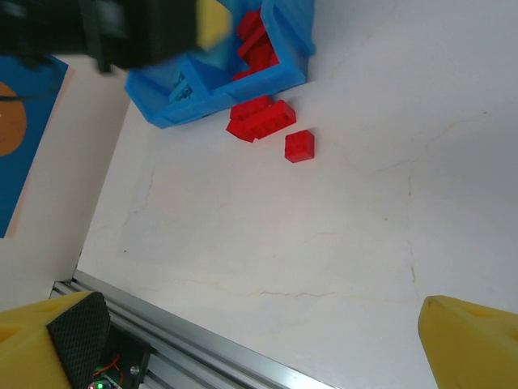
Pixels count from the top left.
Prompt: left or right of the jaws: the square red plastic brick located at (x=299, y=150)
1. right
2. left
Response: 1

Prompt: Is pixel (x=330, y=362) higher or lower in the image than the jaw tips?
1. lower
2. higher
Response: 1

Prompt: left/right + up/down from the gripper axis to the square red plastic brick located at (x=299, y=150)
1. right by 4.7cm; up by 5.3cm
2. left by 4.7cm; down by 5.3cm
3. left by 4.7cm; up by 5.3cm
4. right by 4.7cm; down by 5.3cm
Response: 4

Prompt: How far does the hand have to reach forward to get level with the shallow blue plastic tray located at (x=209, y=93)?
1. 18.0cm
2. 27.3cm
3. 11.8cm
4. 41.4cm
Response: 4

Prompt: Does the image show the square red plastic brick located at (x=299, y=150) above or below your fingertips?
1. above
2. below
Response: 1

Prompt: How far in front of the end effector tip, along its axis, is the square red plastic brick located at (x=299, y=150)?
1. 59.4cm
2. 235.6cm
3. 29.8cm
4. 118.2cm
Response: 3

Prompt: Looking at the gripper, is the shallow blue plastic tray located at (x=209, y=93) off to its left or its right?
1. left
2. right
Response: 1

